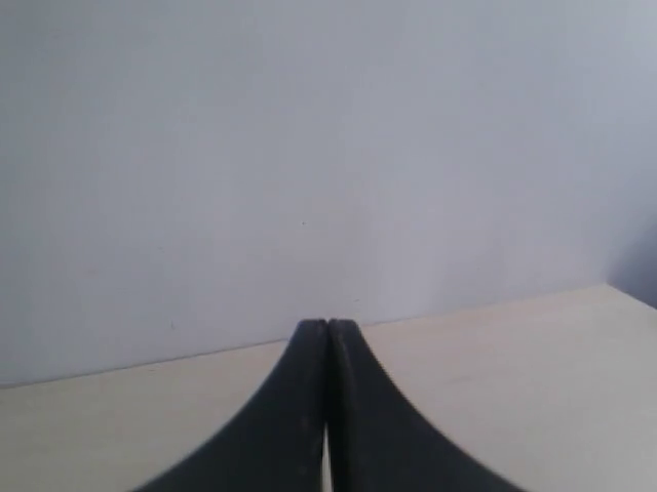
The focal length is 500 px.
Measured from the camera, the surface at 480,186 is 644 mm away.
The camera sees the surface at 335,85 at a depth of 538 mm.
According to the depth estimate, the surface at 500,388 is 563 mm from the camera.
